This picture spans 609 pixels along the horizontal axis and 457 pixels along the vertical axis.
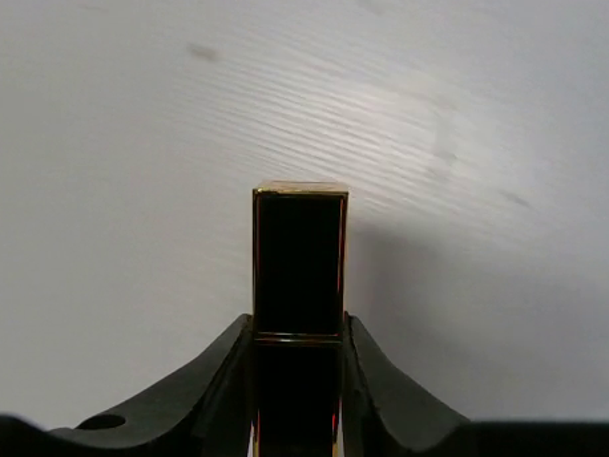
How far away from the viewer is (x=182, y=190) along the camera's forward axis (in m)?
0.234

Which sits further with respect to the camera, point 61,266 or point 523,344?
point 61,266

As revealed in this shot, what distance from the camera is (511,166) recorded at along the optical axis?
0.203m

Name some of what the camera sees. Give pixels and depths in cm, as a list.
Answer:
- black-gold stick (298, 255): 13.2 cm

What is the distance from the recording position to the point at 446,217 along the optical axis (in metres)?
0.209

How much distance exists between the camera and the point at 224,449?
0.087 meters

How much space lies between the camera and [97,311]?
9.65 inches

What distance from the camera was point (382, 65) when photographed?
0.213m

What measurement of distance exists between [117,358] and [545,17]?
232 millimetres

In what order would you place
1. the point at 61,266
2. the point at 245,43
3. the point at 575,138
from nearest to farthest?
the point at 575,138 < the point at 245,43 < the point at 61,266

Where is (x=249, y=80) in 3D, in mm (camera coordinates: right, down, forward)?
(-23, -62, 226)

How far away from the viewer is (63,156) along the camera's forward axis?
9.70 inches

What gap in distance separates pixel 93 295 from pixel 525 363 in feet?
0.637

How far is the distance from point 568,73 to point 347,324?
0.138 meters

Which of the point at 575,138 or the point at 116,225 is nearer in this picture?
the point at 575,138

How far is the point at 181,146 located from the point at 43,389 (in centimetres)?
13.9

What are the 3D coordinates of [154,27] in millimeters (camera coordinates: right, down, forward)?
(-65, -87, 234)

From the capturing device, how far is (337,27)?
0.217m
